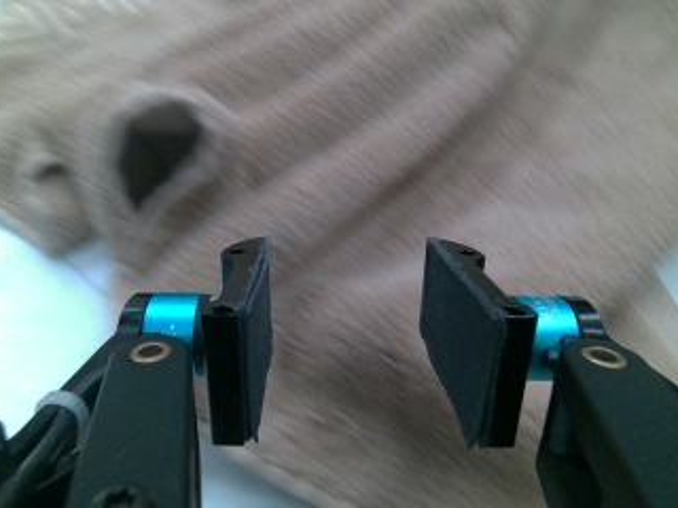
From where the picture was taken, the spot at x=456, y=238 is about 0.181m away.
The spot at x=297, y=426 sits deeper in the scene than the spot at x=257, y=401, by 0.042m.
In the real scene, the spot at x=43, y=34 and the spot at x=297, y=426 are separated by 0.300m, point to point.
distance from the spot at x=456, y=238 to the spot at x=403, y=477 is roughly 0.096m
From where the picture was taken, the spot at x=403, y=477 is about 0.113m away.
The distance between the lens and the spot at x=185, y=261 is 0.169m.
